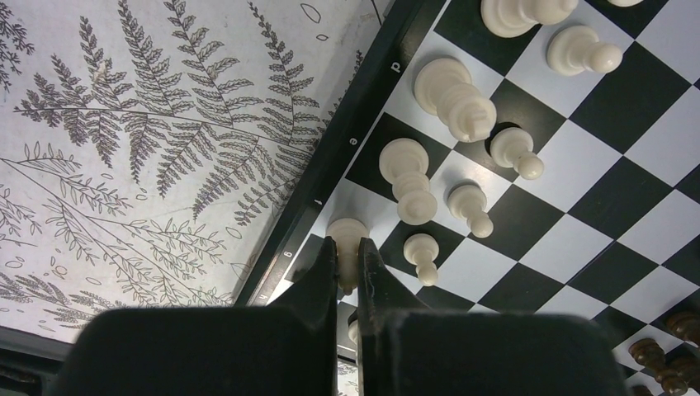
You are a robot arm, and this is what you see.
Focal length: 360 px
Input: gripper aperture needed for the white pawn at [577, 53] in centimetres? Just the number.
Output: 2.2
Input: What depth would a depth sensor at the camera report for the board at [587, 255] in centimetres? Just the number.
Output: 17.0
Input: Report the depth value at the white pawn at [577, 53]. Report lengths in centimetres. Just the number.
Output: 11.5
